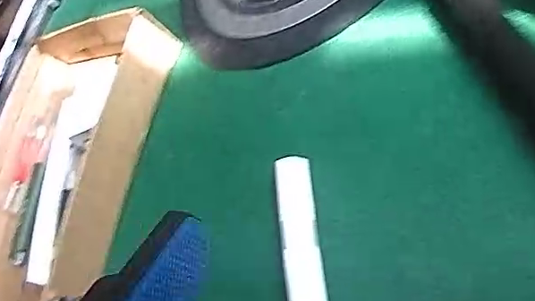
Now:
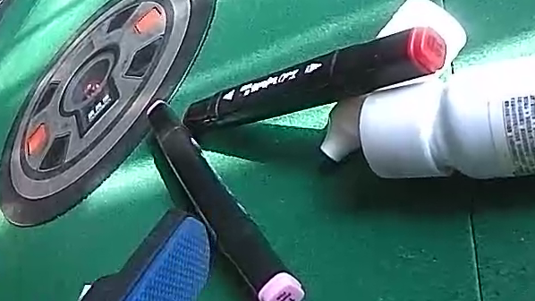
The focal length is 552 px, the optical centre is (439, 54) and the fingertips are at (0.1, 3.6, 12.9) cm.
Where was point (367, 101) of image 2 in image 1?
out of view
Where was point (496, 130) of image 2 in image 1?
out of view
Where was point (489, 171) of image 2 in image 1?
out of view
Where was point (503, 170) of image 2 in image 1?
out of view
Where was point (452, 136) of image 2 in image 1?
out of view
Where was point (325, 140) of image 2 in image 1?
out of view
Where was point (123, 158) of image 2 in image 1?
[377, 1]
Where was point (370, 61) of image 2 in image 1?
out of view
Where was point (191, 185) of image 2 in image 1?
[492, 51]
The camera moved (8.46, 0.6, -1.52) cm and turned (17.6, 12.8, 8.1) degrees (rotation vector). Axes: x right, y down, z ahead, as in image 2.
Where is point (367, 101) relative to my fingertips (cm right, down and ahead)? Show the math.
In image 1: out of view, so can't triangulate
Estimated depth: about 16.8 cm
Right of the camera = (x - centre x) * depth / focal length = (367 - 439) * 16.8 / 552 = -2.2 cm
Down from the camera = (y - centre y) * depth / focal length = (101 - 54) * 16.8 / 552 = 1.4 cm
Offset = (right, down, depth) - fingertips = (-2.2, 1.4, 16.8) - (0.1, 3.6, 12.9) = (-2.3, -2.2, 3.9) cm
Would the fingertips close on that exact spot? no
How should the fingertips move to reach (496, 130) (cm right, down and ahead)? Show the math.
In image 1: out of view, so can't triangulate
Estimated depth: about 14.6 cm
Right of the camera = (x - centre x) * depth / focal length = (496 - 439) * 14.6 / 552 = 1.5 cm
Down from the camera = (y - centre y) * depth / focal length = (130 - 54) * 14.6 / 552 = 2.0 cm
Offset = (right, down, depth) - fingertips = (1.5, 2.0, 14.6) - (0.1, 3.6, 12.9) = (1.4, -1.6, 1.7) cm
Would the fingertips close on that exact spot? no
